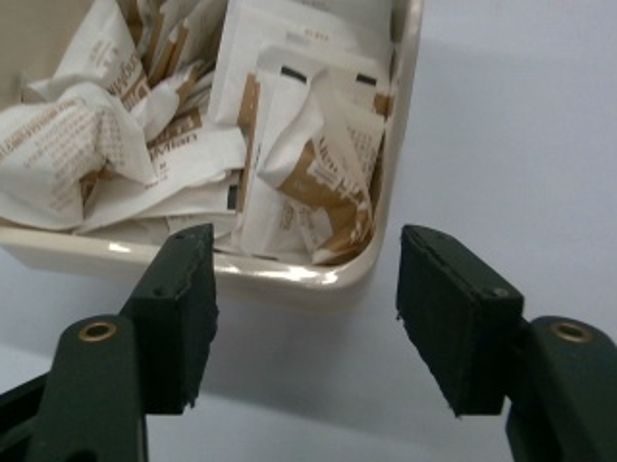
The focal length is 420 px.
[INFO] the cream box at column 265, row 274 depth (from camera) (millimeters): 101
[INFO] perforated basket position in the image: Not in frame.
[INFO] the spot at column 560, row 52 depth (millimeters): 262
